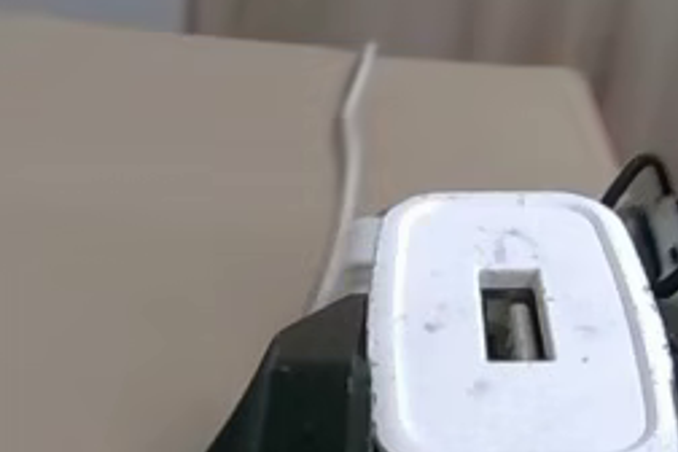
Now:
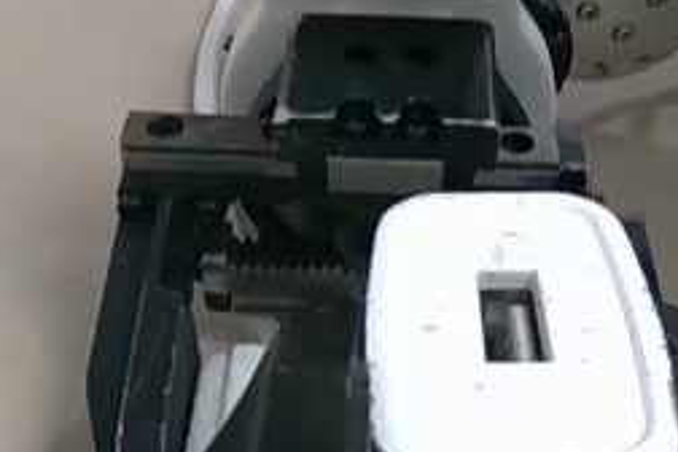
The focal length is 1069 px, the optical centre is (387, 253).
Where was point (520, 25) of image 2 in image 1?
hidden
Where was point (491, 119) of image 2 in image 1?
out of view
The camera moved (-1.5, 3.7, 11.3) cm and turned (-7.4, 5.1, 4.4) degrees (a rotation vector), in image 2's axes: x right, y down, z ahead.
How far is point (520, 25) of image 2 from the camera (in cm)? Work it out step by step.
Match in image 1: hidden, so can't triangulate
Estimated depth ≈ 18.3 cm
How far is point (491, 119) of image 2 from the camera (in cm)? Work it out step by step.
Match in image 1: out of view, so can't triangulate
Estimated depth ≈ 16.7 cm
